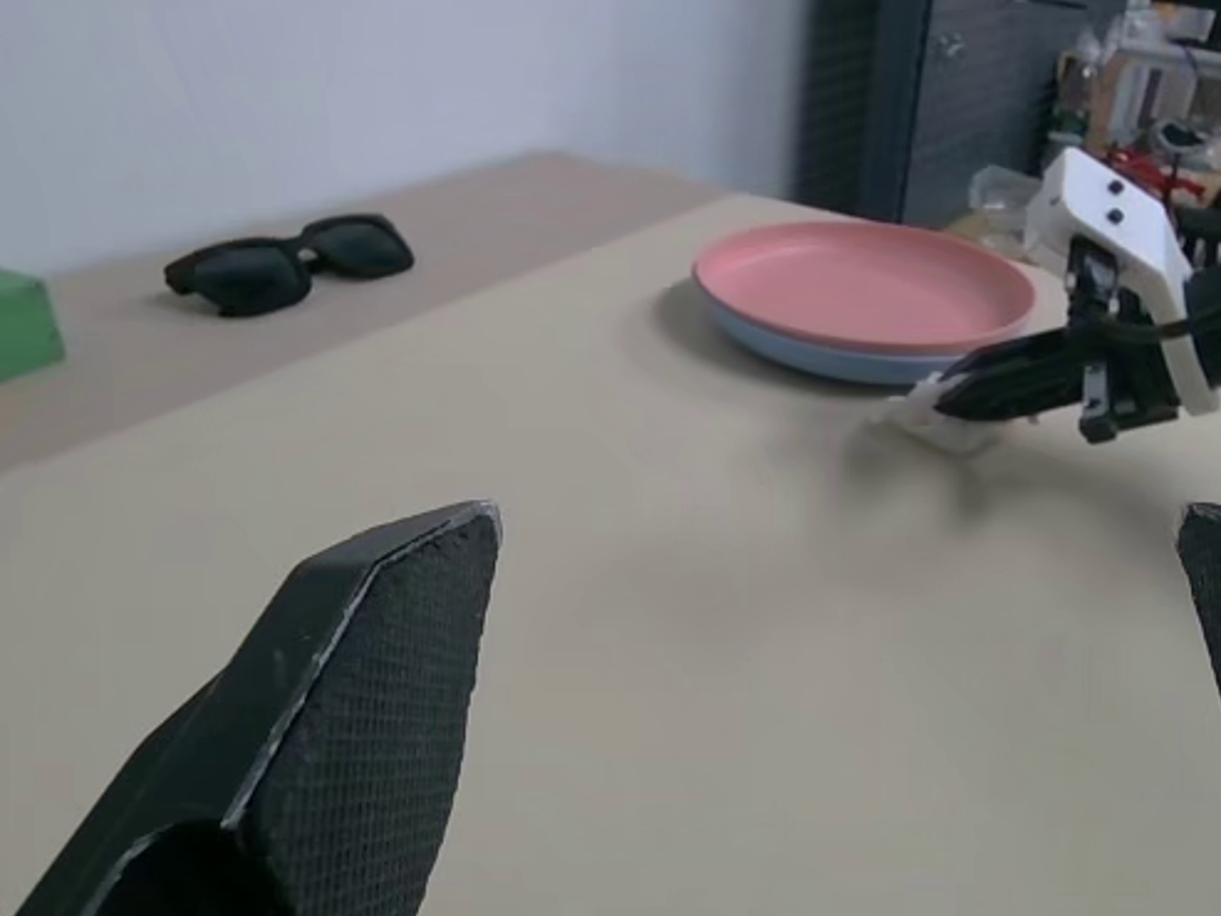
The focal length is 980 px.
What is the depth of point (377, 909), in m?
0.070
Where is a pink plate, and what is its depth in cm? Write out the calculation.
Location: (855, 285)
Edge pixels: (694, 271), (1034, 302)
Size in the image = √((1034 − 694)² + (302 − 271)²) = 341 px
Physical size ≈ 19.3 cm
Depth = focal length × physical size / size in the image = 980 × 19.3 / 341 = 55.5 cm
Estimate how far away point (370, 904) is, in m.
0.069
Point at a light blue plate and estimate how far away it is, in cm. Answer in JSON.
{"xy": [823, 360], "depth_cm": 47.1}
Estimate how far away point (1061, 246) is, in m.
0.362
